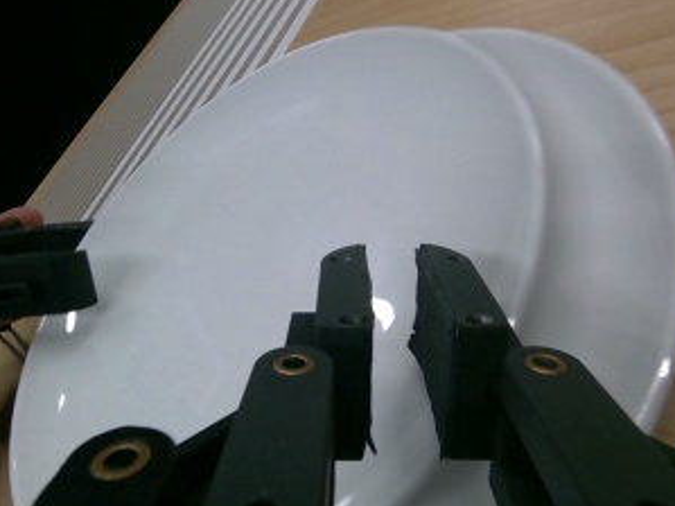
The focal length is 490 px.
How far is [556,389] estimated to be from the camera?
6.3cm

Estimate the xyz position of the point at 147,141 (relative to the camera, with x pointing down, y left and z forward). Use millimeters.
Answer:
(-89, 150, 394)

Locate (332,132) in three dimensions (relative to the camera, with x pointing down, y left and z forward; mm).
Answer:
(-46, 2, 186)

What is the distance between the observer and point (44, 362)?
0.627 feet

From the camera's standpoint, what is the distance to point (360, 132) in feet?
0.580

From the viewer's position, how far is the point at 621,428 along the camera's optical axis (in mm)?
55

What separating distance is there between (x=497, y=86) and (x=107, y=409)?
0.166 meters

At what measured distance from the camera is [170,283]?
0.690 ft

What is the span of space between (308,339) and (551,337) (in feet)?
0.149

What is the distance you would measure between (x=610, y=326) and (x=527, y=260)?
20 millimetres

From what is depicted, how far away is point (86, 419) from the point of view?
175 millimetres

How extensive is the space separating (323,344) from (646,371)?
71 millimetres

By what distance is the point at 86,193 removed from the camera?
42.0cm

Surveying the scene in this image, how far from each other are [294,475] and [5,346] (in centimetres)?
38.2

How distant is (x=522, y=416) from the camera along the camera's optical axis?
6.1 cm

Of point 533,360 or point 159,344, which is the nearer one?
point 533,360

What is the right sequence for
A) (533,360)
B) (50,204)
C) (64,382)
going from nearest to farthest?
(533,360) → (64,382) → (50,204)

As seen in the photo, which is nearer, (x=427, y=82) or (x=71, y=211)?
(x=427, y=82)

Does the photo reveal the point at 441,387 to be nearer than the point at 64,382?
Yes

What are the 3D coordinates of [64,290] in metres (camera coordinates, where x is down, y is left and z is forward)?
(0.014, 0.106, 0.192)

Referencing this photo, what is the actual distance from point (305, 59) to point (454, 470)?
0.167m

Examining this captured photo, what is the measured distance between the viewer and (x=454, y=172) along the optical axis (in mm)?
131

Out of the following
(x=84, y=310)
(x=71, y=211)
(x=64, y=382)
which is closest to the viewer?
(x=64, y=382)
